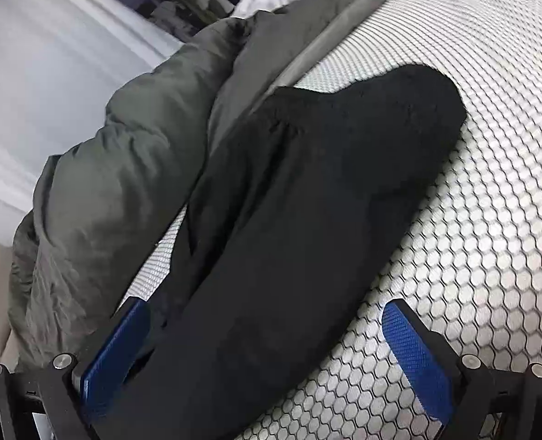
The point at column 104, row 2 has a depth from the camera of 1165 millimeters.
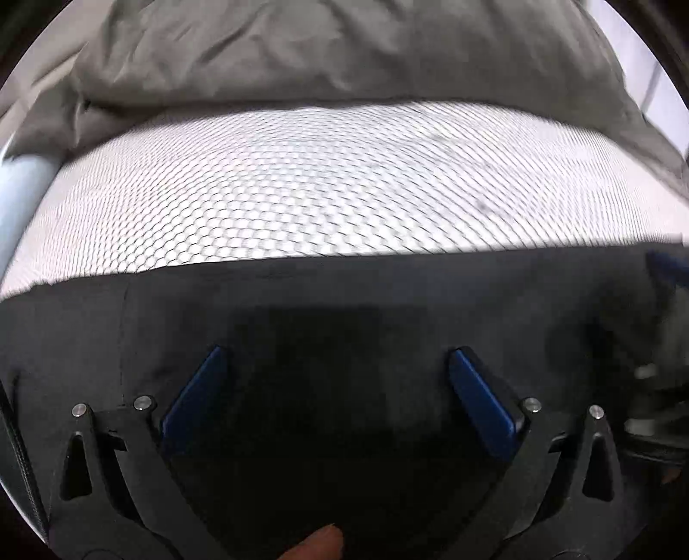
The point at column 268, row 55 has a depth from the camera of 224 millimeters.
